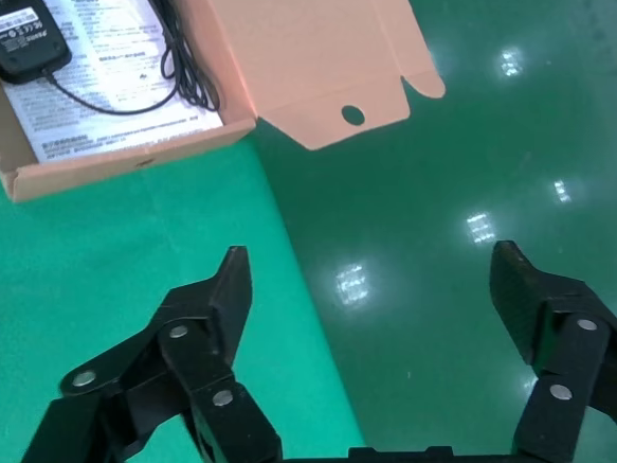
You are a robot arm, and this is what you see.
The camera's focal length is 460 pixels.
camera depth of the spot at x=212, y=71 (centimeters): 39.5
the spot at x=422, y=165 compared to the spot at x=576, y=381, nearer: spot at x=576, y=381
the spot at x=451, y=64 camera depth (centimeters): 57.8
